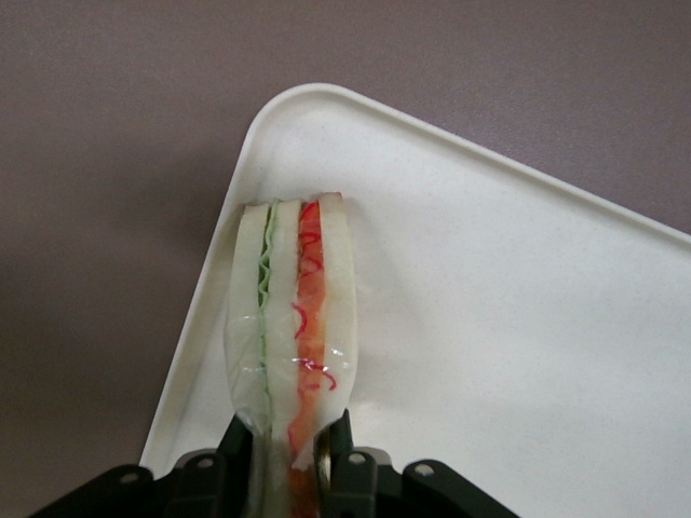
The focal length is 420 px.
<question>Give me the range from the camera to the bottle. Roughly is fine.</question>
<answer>Not in the image.</answer>
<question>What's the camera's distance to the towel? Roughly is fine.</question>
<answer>Not found.</answer>
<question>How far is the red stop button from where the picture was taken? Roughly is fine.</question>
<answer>No red stop button visible.</answer>
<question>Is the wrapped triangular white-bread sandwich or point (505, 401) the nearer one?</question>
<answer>The wrapped triangular white-bread sandwich.</answer>
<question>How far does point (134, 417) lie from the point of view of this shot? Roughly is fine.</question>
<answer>23 centimetres.</answer>
